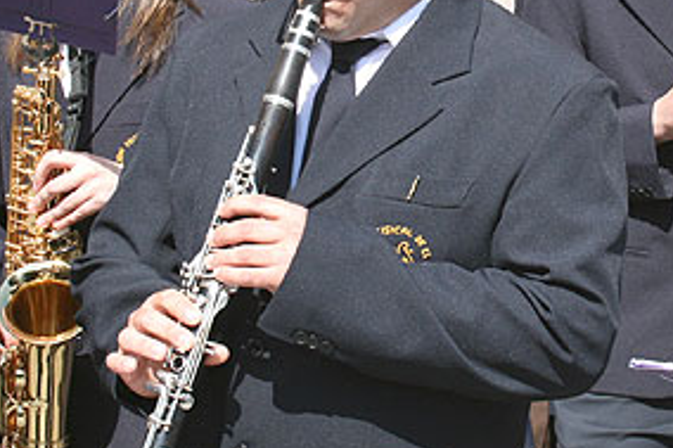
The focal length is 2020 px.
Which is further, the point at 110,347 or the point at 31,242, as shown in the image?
the point at 31,242

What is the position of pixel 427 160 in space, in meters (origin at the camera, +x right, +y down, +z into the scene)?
(0.14, -0.10, 3.17)

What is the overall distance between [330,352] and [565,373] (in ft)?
1.23

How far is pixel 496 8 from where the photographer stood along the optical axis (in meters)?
3.38

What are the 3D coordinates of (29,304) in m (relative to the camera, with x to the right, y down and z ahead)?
(-0.58, 0.15, 3.89)

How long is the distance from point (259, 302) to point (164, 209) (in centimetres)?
29

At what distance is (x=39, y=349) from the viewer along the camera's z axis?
3.88 meters

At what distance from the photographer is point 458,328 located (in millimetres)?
3037

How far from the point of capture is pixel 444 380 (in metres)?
3.08

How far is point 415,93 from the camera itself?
3.21 metres

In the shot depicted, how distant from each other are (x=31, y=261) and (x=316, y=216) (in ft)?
3.65

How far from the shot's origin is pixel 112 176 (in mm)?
4003

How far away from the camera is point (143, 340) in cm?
309

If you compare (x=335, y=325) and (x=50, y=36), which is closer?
(x=335, y=325)

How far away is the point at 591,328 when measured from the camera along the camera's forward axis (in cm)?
313

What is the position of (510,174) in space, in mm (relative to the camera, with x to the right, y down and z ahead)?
(273, -78, 3159)

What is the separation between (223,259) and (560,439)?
2083 millimetres

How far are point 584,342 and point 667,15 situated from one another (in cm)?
182

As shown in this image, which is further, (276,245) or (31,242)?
(31,242)

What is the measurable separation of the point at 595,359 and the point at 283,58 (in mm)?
680

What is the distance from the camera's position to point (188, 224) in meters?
3.30
